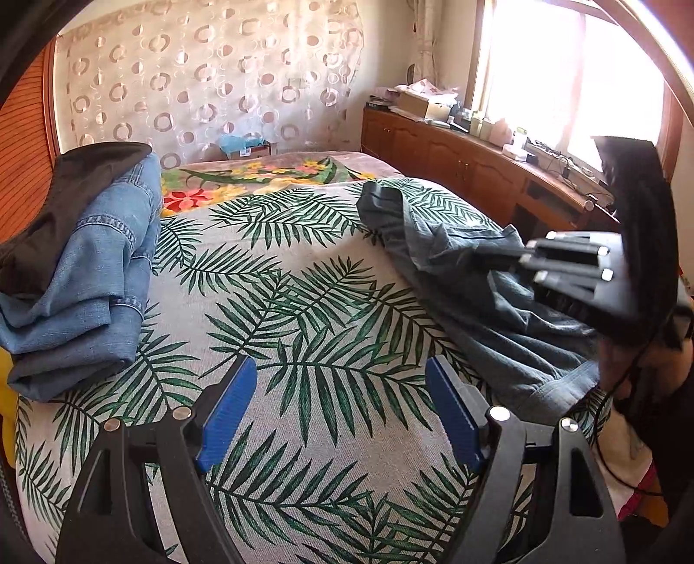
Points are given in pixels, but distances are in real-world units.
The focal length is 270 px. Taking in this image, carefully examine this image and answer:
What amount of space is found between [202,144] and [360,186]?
1706 millimetres

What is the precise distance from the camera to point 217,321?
0.199 metres

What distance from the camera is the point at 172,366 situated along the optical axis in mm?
165

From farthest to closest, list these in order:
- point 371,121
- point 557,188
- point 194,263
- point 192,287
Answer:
point 371,121
point 557,188
point 194,263
point 192,287

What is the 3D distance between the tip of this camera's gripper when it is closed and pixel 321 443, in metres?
0.057

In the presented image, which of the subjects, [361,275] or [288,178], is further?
[288,178]

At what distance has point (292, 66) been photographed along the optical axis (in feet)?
4.455

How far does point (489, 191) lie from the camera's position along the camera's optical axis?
1.171 m

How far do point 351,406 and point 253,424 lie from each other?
0.063 m

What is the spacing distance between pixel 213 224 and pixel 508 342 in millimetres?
336

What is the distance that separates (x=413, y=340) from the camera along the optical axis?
20.1 centimetres

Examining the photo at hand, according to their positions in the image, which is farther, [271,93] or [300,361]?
[271,93]

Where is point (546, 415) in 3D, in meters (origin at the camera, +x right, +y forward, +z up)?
(0.134, 0.122, -0.080)

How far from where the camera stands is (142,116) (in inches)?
43.93

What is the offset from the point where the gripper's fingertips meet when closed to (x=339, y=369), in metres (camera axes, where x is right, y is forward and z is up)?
(0.000, 0.049, -0.018)

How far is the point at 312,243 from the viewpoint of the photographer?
0.917 feet

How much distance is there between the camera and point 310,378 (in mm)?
173

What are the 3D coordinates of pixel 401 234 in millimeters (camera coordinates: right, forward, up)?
(62, 260, 58)

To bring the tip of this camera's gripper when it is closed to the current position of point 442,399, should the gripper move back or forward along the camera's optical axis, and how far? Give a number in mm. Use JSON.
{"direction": "back", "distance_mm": 43}

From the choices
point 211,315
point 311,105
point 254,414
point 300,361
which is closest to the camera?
point 254,414

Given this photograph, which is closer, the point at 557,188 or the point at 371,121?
the point at 557,188

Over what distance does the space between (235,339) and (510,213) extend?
136.9 cm

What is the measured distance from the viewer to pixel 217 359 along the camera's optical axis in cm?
17.5

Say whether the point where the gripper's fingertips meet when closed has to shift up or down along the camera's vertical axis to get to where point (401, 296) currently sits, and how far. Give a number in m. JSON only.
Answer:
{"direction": "up", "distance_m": 0.031}

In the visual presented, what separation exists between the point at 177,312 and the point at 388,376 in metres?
0.180

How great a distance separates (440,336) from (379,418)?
88mm

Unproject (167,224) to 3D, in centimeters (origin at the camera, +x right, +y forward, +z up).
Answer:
(-23.4, 30.0, 9.2)
